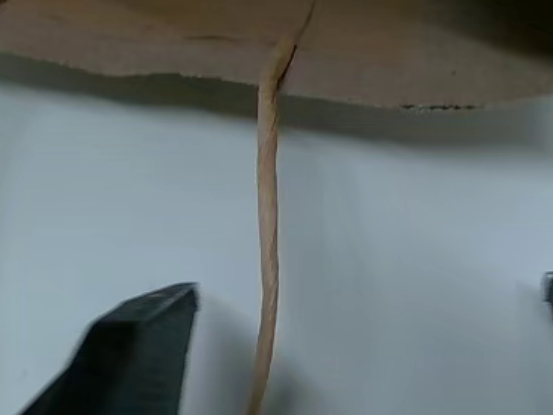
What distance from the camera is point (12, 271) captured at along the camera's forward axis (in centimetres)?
12.3

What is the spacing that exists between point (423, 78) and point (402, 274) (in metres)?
0.040

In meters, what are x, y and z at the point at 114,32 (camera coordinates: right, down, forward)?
(-0.036, -0.039, 0.137)

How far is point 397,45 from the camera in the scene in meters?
0.126

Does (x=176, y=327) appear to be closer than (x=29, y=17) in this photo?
Yes

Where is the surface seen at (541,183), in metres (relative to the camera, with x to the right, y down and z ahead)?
(0.056, -0.005, 0.121)

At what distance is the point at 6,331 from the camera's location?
117 millimetres

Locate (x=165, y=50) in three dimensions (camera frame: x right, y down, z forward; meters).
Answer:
(-0.024, -0.034, 0.132)

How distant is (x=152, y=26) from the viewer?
0.138 metres

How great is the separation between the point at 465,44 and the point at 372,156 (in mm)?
30

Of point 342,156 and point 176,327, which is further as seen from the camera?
point 342,156

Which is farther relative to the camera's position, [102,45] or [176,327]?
[102,45]

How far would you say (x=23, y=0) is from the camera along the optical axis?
5.59 inches

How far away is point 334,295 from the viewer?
11.2 cm

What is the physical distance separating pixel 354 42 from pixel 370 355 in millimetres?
67

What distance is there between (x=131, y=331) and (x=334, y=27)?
0.280ft

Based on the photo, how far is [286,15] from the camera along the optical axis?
13.7 cm

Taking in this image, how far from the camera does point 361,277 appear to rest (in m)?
0.114

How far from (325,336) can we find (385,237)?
0.024m

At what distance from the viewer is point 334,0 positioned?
5.46 inches

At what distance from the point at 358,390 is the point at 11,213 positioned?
82 mm
